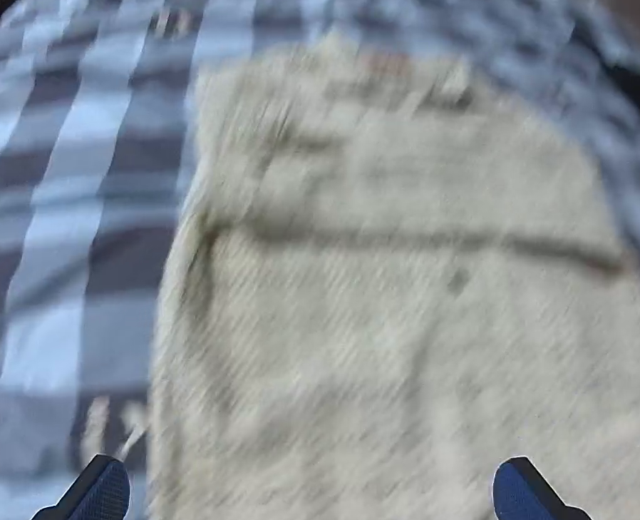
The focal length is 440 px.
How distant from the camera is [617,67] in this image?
74.6 cm

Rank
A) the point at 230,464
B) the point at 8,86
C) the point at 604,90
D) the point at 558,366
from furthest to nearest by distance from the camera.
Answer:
the point at 604,90, the point at 8,86, the point at 558,366, the point at 230,464

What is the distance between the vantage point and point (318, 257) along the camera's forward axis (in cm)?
38.7

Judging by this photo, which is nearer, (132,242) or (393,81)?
(132,242)

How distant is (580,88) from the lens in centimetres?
69.2

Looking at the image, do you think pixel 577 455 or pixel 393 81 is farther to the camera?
pixel 393 81

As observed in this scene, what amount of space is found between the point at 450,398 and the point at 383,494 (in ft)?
0.32

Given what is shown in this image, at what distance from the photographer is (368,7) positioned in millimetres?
678

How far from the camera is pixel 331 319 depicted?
360mm

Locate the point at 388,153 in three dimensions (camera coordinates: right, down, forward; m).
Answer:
(0.074, -0.118, 0.470)

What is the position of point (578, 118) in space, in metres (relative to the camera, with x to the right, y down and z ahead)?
(0.433, -0.257, 0.629)

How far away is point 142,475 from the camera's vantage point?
0.27 meters

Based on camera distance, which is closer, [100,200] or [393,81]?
[100,200]

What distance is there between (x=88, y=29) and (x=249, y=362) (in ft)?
1.96

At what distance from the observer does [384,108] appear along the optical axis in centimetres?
51.1

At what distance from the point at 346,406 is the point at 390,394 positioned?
0.04m

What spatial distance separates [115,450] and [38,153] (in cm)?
34.8

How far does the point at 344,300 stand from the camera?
371 millimetres

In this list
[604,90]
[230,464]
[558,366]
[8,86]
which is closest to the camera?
[230,464]

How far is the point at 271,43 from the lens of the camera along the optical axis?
1.901 ft

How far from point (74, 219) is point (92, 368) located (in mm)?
157

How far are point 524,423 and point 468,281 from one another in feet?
0.47

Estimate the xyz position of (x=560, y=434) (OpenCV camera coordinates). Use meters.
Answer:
(0.217, 0.147, 0.327)
